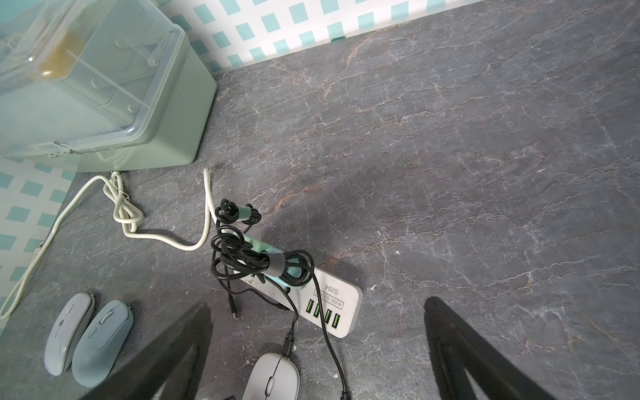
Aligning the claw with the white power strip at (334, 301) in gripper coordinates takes 20 millimetres to the right and 117 millimetres down.
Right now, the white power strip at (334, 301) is 159 millimetres from the gripper tips.
